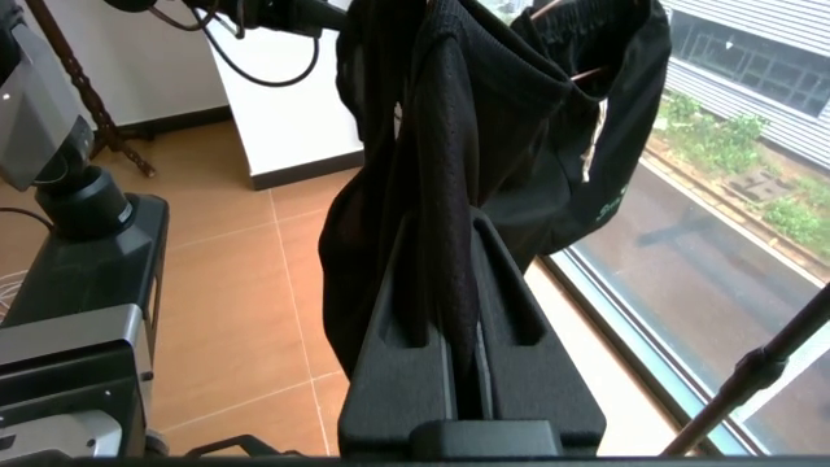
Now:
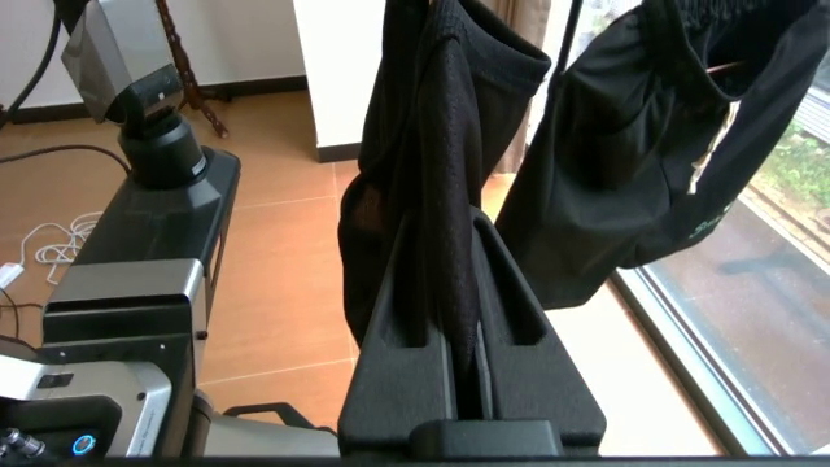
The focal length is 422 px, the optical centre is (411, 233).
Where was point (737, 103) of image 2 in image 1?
[604, 102]
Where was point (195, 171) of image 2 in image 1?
[122, 219]
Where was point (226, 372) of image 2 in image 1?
[181, 416]
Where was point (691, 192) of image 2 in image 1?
[586, 181]
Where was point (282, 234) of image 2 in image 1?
[224, 267]
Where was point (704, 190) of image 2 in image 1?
[598, 177]
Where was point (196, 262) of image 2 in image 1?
[134, 307]
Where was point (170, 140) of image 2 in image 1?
[93, 191]
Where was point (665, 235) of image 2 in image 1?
[575, 220]
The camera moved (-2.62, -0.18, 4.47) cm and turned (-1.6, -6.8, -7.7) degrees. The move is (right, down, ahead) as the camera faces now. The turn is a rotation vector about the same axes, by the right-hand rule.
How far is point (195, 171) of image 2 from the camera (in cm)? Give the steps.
Same point in image 1: (122, 219)
Lens distortion: small
With the camera's turn undone = (122, 219) rotated by (1.6, 6.8, 7.7) degrees = (194, 176)
Parallax in y = 176 − 171 = 5 px, too small to triangulate
Depth by eye ≈ 54.7 cm
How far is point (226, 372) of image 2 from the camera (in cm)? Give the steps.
Same point in image 1: (181, 416)
Lens distortion: small
With the camera's turn undone = (181, 416) rotated by (1.6, 6.8, 7.7) degrees = (224, 365)
Parallax in y = 365 − 372 = -7 px, too small to triangulate
Depth by eye ≈ 118.0 cm
